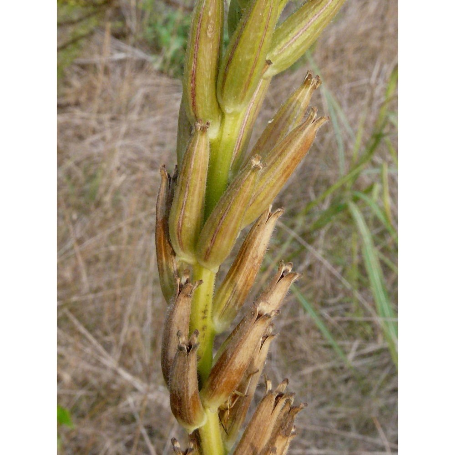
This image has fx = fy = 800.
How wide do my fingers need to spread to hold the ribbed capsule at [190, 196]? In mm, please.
6 millimetres
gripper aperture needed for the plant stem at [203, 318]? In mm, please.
4 millimetres
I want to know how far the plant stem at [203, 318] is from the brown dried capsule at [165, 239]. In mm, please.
18 millimetres
